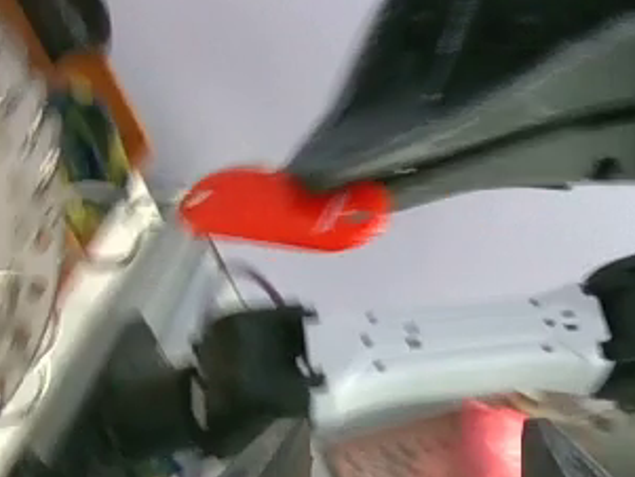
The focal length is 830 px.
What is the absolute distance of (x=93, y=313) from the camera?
23.46 inches

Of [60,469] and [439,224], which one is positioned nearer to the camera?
[60,469]

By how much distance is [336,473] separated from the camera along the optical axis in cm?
95.3

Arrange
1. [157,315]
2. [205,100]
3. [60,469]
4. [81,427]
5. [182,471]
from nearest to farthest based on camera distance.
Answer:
[60,469] → [81,427] → [182,471] → [157,315] → [205,100]

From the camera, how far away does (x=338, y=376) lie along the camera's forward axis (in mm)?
496

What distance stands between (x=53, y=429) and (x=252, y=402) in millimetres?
119

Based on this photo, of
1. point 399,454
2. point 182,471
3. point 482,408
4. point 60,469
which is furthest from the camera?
point 399,454

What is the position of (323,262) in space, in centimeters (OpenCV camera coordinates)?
(0.8, 2.6, 85.2)

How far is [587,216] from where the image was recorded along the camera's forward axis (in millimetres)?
789

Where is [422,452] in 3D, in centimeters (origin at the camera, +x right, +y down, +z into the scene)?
(12.2, 24.8, 93.1)

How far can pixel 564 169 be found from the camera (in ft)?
0.67

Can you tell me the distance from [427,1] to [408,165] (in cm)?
6.2

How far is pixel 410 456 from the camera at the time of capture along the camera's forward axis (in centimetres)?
93.7

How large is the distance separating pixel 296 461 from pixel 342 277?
73.1 cm

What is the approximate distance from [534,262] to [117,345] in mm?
428

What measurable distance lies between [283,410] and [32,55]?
0.27 metres

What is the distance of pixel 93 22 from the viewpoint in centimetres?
56.9

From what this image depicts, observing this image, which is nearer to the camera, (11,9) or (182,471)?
(11,9)

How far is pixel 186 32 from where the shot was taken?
0.75 metres

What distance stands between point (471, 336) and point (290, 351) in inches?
4.47

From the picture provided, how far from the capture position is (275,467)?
0.12 meters

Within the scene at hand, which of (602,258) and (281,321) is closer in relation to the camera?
(281,321)

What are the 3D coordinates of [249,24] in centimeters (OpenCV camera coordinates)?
(-5.6, -18.3, 74.5)
